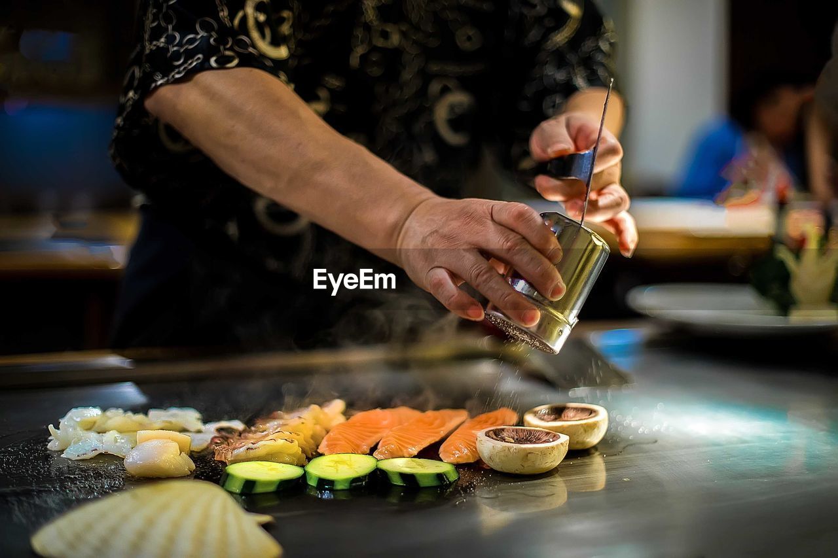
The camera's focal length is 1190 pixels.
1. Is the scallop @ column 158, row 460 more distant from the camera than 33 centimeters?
yep
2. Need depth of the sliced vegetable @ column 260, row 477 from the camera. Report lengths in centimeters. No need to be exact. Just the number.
71
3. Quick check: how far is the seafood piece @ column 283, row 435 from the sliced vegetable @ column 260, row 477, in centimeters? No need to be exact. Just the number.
7
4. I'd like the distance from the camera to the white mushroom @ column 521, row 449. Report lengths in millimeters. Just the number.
742
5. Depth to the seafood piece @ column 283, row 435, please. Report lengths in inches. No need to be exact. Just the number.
31
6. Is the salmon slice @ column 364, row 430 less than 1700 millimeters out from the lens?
yep
